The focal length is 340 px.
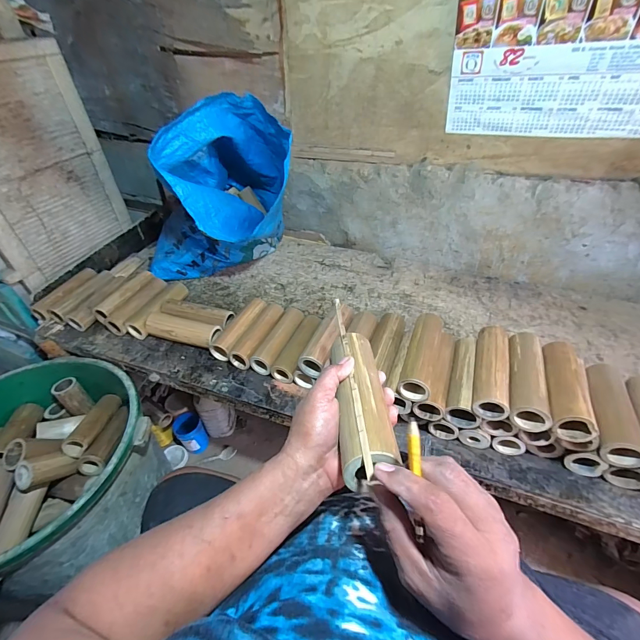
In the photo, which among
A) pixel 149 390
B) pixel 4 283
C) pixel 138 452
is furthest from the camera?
pixel 149 390

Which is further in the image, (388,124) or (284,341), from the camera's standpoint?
(388,124)

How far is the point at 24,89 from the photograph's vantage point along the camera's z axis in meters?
0.773

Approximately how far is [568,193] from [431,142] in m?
0.375

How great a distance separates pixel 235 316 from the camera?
2.756ft

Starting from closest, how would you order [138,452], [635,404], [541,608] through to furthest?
[541,608] < [635,404] < [138,452]

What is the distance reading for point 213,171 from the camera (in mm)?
893

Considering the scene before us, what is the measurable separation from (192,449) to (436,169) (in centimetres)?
118.2

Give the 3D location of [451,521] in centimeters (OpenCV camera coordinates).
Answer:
(8.0, 12.2, 20.4)

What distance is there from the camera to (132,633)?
26.0cm

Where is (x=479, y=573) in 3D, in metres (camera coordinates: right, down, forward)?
(0.093, 0.148, 0.198)

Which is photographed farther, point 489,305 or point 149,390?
point 149,390

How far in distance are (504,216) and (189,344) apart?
911 mm

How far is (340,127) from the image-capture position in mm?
1016

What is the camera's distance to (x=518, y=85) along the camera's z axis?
0.763 metres

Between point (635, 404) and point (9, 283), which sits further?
point (9, 283)

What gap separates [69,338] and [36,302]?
13.2 centimetres

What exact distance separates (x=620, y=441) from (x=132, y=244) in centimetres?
132.1

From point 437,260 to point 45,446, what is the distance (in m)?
1.139

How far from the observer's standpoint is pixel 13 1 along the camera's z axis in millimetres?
799

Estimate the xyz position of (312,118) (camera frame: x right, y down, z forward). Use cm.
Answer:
(-2.2, -60.8, 101.8)

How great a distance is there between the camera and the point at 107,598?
26.8 cm

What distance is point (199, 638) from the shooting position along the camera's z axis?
0.727 ft
